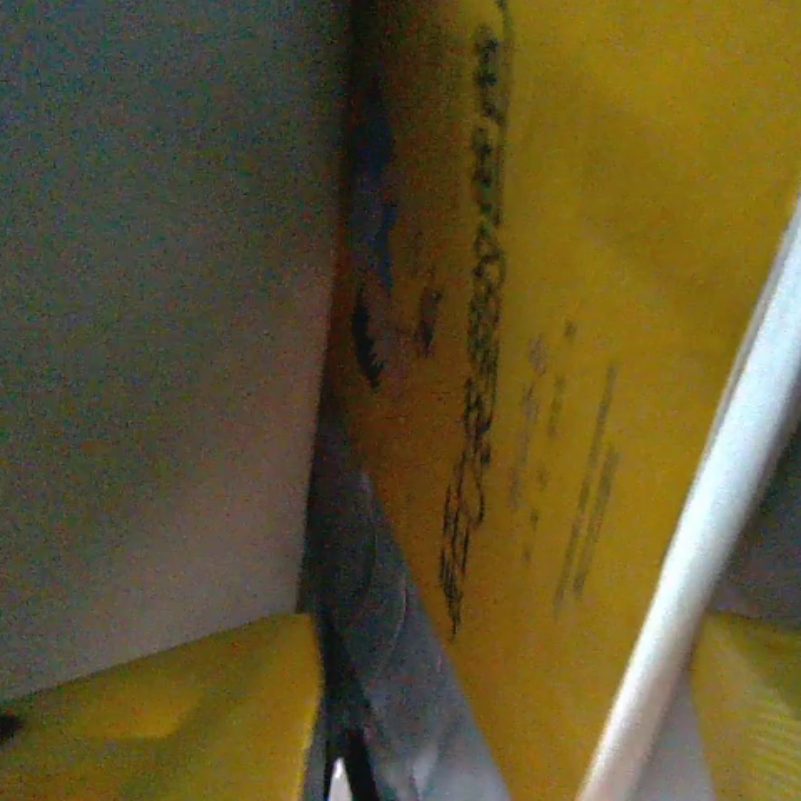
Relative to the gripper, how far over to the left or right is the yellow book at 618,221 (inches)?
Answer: 0.5 in right.
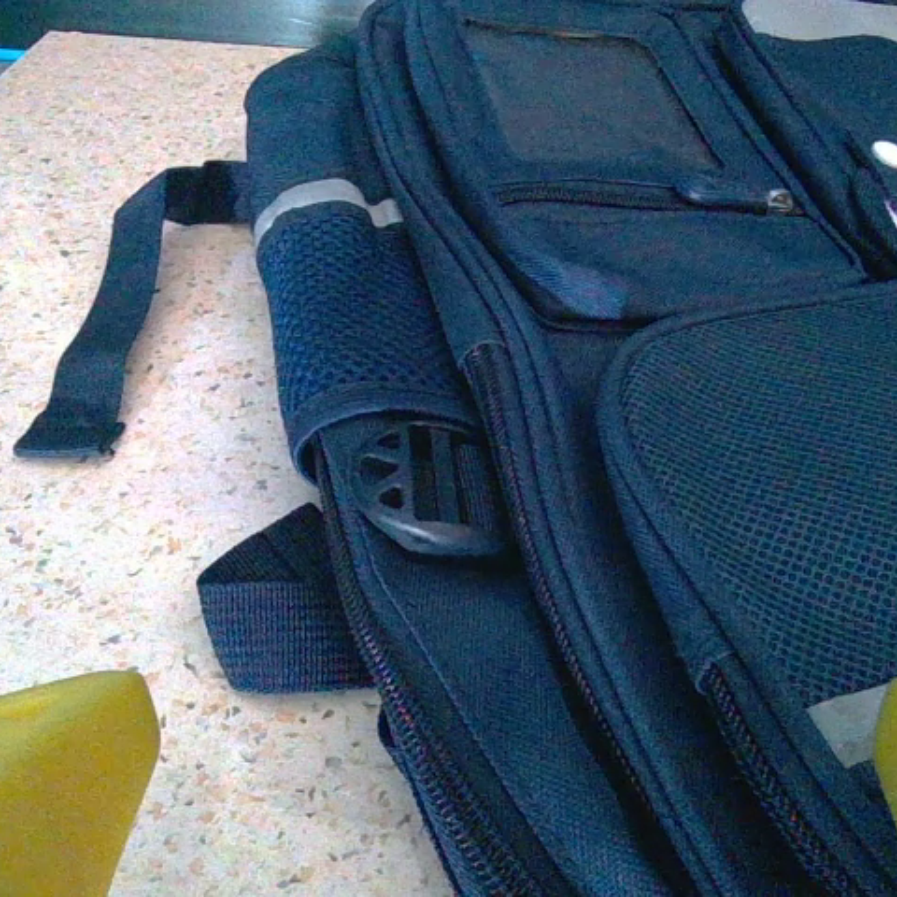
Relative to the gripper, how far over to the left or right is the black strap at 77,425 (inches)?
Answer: 5.0 in left.
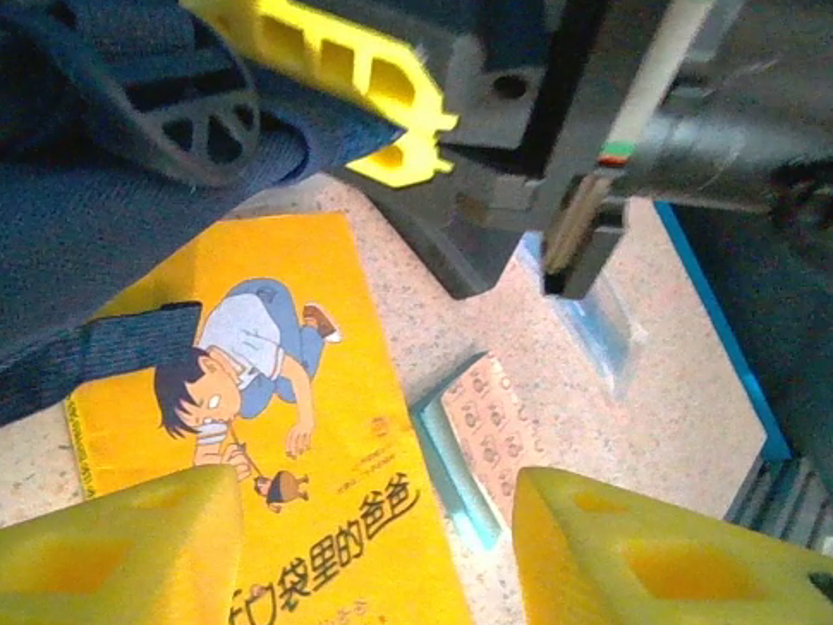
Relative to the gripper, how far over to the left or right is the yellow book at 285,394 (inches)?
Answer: 1.5 in left.
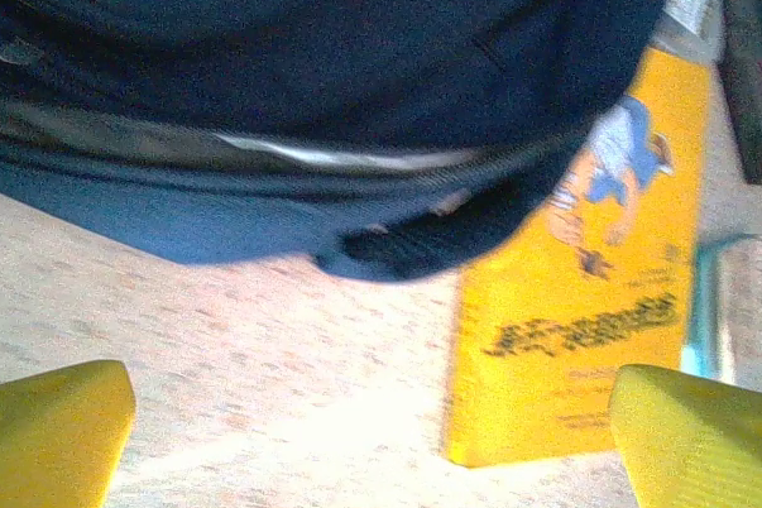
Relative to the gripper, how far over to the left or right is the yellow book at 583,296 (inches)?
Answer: 4.1 in right.
